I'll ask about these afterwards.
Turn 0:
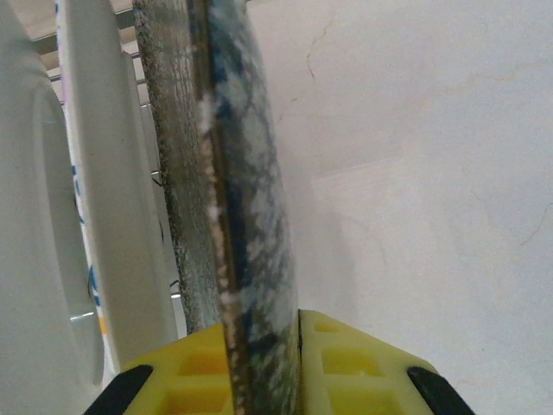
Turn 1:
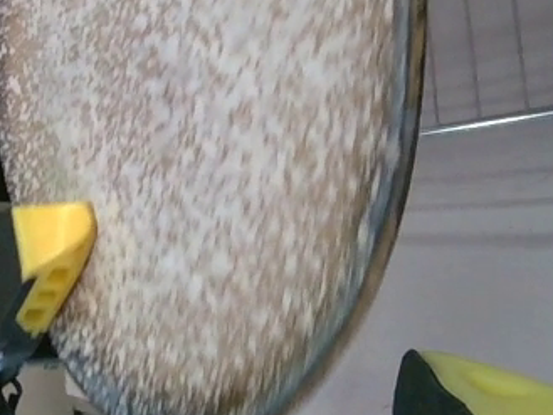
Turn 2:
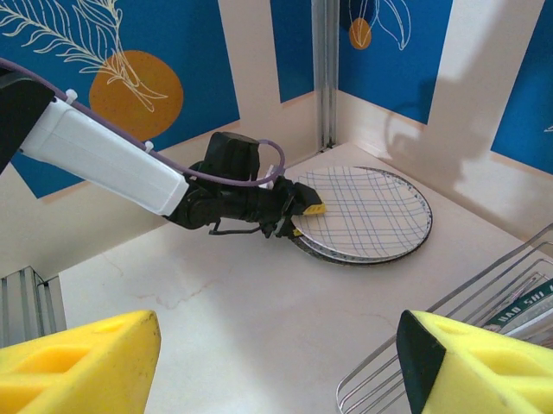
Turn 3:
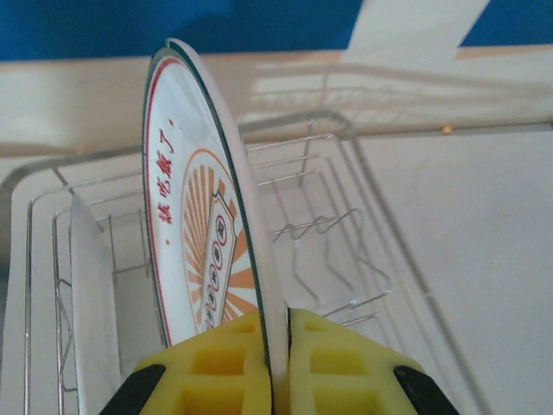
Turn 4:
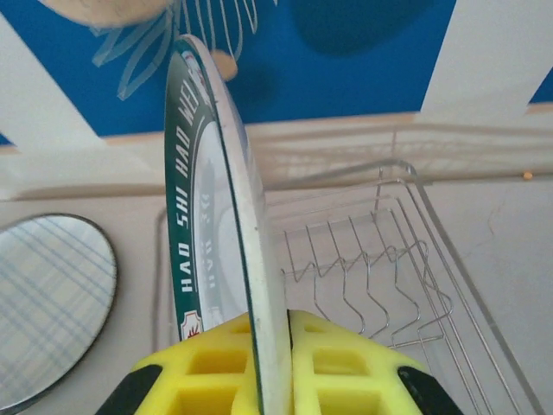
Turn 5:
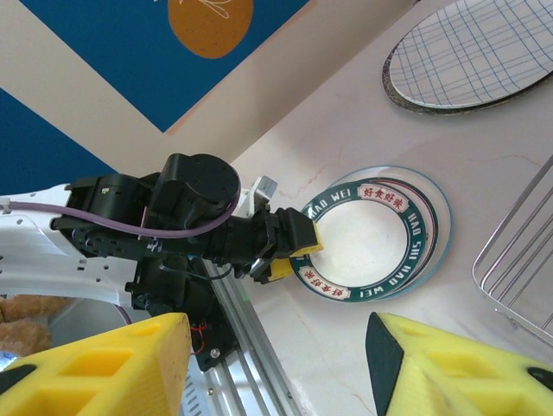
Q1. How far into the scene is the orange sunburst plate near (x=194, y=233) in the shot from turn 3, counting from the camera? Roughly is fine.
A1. About 7 in.

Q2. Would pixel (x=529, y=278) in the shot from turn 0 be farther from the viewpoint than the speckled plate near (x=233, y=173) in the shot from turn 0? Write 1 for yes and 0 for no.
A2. 1

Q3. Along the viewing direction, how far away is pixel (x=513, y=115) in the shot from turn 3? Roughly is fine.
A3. Estimated at 19 in.

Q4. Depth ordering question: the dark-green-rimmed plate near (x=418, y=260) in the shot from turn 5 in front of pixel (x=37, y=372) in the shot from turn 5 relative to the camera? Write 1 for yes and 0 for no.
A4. 0

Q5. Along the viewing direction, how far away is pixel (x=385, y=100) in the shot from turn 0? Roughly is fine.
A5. 12 in or so.

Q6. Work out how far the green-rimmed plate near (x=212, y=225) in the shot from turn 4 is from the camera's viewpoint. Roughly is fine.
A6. Estimated at 7 in.

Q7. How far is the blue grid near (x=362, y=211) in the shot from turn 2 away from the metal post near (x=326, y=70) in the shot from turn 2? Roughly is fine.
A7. Around 14 in.

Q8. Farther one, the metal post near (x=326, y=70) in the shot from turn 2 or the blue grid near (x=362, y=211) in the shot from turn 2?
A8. The metal post is farther.

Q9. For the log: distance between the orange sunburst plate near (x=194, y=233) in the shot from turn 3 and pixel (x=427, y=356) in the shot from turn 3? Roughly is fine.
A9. Best guess: 12 in.

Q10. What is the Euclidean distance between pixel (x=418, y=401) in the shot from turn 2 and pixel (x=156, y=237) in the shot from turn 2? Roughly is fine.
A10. Roughly 26 in in a straight line.

